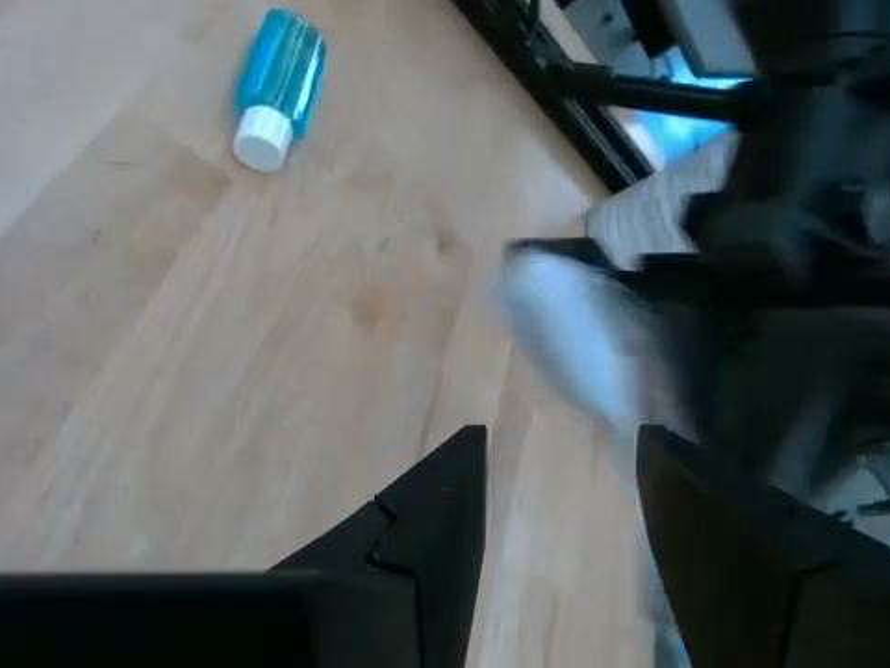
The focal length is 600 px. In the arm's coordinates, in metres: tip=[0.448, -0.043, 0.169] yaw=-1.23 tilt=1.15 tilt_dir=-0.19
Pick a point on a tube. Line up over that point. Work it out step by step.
Tube: pixel (280, 86)
Going straight down, the gripper lands at: (171, 567)
Offset right in the picture ≈ -0.022 m (measured in the arm's xy plane; from this camera angle, the point appears right of the landing spot)
Offset up in the picture ≈ 0.210 m
Picture right, in the arm's axes = (cos(yaw), sin(yaw)) = (cos(-1.23), sin(-1.23)) = (0.334, -0.942)
Picture up, in the arm's axes = (-sin(yaw), cos(yaw)) = (0.942, 0.334)
Move = offset right · picture right + offset up · picture up = -0.022 · (0.334, -0.942) + 0.210 · (0.942, 0.334) = (0.190, 0.091) m
Target = tip + move = (0.448, -0.043) + (0.190, 0.091) = (0.638, 0.048) m
Length of the move = √(0.190² + 0.091²) = 0.211 m
Lined up to begin with (within 0.02 m)? 0.211 ≥ 0.02, so no
